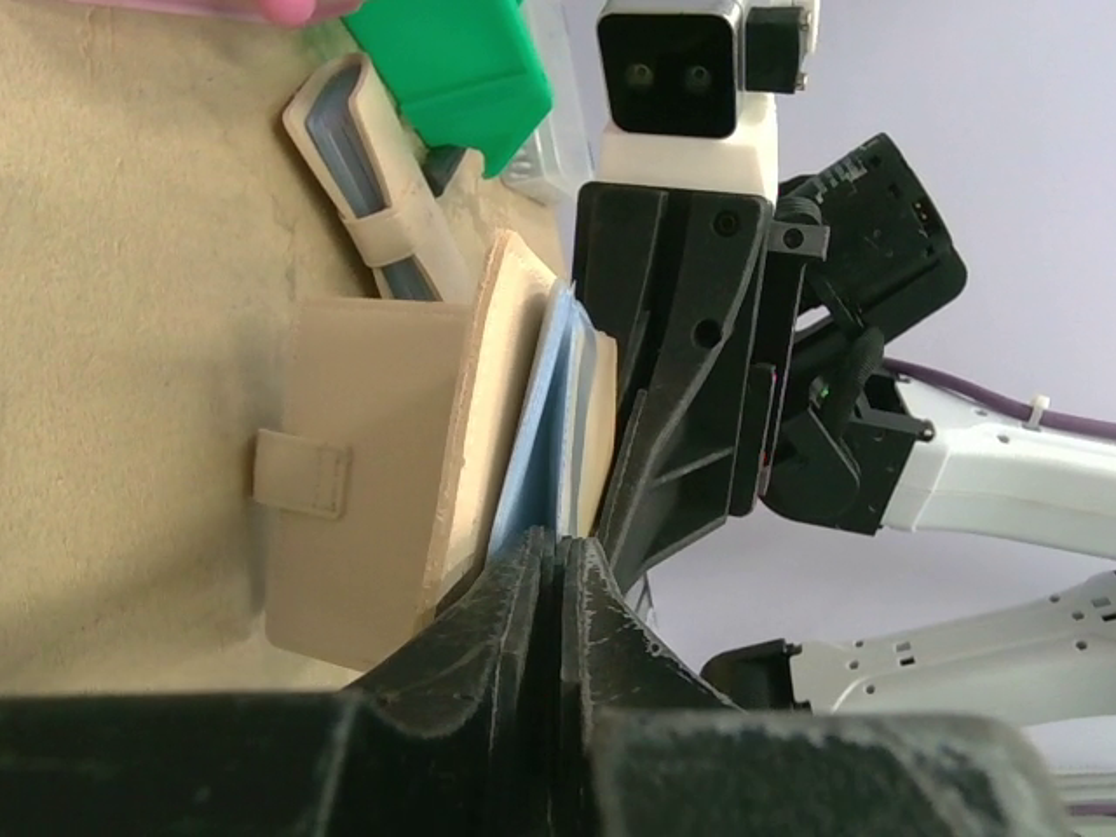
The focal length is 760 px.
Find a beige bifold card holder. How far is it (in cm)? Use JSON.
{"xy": [377, 475], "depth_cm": 19.4}
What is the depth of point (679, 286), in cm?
21.5
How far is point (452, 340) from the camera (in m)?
0.184
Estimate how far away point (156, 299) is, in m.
0.210
